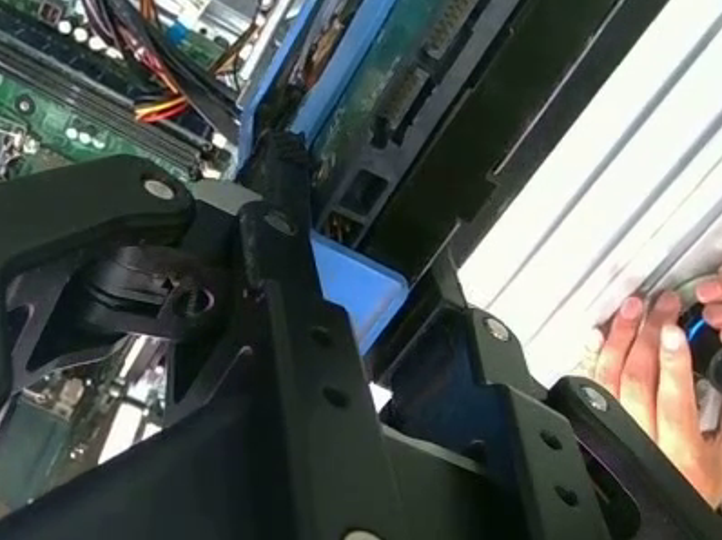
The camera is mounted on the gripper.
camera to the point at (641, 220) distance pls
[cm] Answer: I'd estimate 45.9 cm.
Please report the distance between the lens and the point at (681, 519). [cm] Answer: It's roughly 10.1 cm from the lens.
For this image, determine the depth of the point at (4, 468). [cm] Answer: 39.5 cm or so.
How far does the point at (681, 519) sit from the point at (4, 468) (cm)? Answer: About 39.1 cm.
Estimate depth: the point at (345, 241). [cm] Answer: 13.3 cm or so.
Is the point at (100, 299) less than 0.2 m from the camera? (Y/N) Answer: Y
